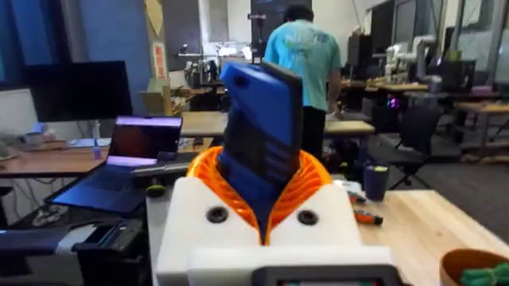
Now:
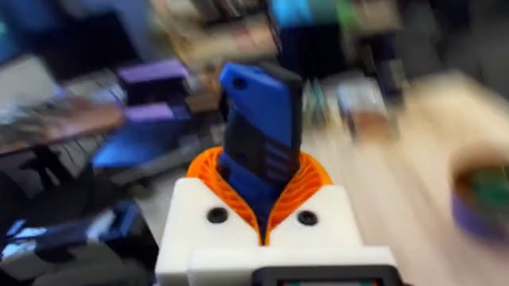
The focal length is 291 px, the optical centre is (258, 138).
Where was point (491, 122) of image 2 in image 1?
[465, 227]
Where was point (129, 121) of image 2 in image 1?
[105, 164]
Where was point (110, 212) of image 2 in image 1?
[89, 225]
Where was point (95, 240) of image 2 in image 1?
[67, 249]
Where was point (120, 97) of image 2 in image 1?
[101, 147]
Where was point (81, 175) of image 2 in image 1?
[17, 223]
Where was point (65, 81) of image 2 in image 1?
[49, 119]
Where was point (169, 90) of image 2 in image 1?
[158, 144]
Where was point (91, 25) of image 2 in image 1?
[98, 76]
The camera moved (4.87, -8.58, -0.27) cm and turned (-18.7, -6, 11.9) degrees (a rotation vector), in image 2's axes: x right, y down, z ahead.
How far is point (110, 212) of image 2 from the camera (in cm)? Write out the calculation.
Match in image 1: (89, 225)
Lens distortion: small
Without the rotation = (89, 225) rotated by (18.7, 6, -11.9) degrees = (145, 153)
Parallax in y = 153 - 212 = -59 px
Pixels from centre = 153 - 138 = 15 px
Depth = (focal length * move down - pixels from centre * move ahead) / parallax = (291 * (-8.58) - 15 * (-0.27)) / (-59) = (-2496.78 - (-4.05)) / (-59) = -2492.73 / (-59) = 42.2 cm
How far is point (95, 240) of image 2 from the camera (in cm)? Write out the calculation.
Match in image 1: (67, 249)
Lens distortion: small
Without the rotation = (67, 249) rotated by (18.7, 6, -11.9) degrees = (135, 175)
Parallax in y = 175 - 240 = -65 px
Pixels from centre = 175 - 138 = 37 px
Depth = (focal length * move down - pixels from centre * move ahead) / parallax = (291 * (-8.58) - 37 * (-0.27)) / (-65) = (-2496.78 - (-9.99)) / (-65) = -2486.79 / (-65) = 38.3 cm
